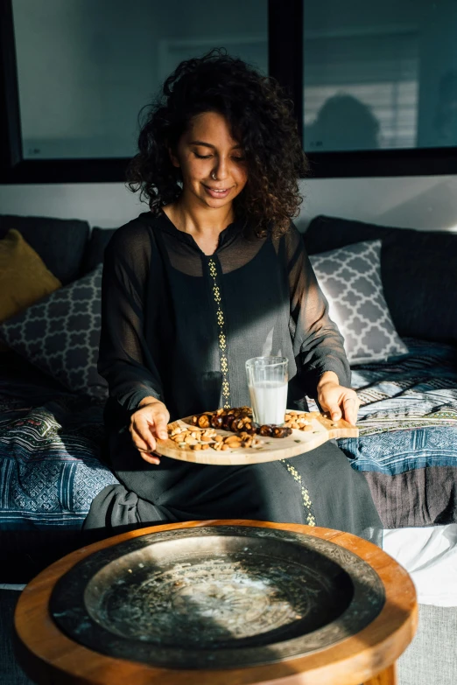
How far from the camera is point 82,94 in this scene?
11.0 ft

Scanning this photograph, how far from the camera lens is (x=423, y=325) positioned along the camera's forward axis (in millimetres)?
2742

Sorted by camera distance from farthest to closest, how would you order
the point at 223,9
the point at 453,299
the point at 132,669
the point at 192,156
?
the point at 223,9
the point at 453,299
the point at 192,156
the point at 132,669

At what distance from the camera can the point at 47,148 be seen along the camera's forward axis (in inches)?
135

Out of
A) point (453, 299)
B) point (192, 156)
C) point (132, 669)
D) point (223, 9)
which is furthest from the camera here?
point (223, 9)

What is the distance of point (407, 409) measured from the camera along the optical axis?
210cm

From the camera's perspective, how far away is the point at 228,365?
1793mm

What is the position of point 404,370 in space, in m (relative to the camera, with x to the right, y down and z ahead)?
(0.56, 0.09, 2.51)

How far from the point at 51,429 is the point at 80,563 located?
0.88 meters

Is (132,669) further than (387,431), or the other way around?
(387,431)

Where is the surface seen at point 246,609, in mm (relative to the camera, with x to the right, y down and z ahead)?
(24, 353, 1053)

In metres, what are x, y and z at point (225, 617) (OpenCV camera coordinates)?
(0.00, 0.36, 1.03)

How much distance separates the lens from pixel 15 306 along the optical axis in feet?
8.89

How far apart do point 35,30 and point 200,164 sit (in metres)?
2.04

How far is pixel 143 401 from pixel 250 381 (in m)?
0.23

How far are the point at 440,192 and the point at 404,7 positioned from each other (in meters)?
0.71

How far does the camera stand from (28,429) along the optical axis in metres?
1.97

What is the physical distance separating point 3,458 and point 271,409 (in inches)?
28.2

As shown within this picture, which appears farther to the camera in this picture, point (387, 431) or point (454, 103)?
point (454, 103)

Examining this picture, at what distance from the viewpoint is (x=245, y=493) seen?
1533 mm

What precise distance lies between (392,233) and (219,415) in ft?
5.27

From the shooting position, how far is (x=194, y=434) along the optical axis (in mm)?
1419

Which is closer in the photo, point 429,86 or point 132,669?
point 132,669
